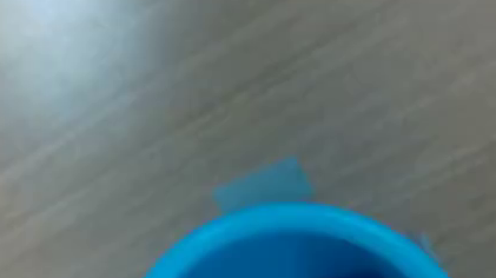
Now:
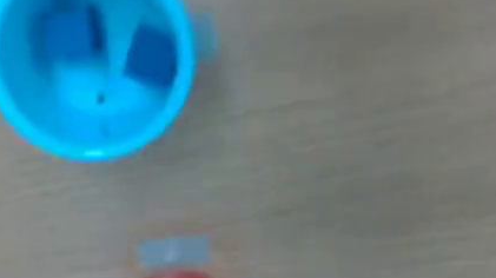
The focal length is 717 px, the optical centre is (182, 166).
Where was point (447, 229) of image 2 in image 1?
out of view
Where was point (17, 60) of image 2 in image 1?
out of view
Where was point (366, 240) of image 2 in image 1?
out of view
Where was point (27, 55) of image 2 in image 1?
out of view
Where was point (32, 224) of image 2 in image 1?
out of view
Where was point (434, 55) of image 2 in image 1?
out of view
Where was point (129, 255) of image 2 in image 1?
out of view
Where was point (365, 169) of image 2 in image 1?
out of view
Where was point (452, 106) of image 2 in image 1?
out of view
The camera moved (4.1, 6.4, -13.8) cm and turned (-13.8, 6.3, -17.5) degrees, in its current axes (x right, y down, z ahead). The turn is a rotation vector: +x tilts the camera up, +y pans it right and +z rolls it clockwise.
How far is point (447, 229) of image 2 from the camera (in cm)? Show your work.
Same point in image 1: out of view, so can't triangulate
Depth ~ 43.7 cm
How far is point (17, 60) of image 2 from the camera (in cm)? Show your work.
Same point in image 1: out of view, so can't triangulate
Depth ~ 36.6 cm
